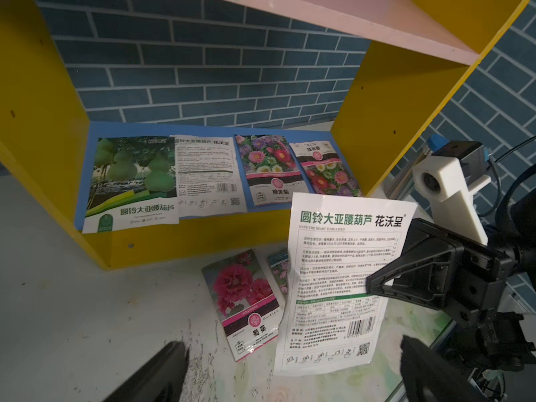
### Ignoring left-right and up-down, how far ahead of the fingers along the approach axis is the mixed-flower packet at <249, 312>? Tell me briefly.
Approx. 9.7 in.

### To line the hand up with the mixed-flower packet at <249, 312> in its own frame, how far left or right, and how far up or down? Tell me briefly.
It's 3.2 in to the left and 10.3 in down.

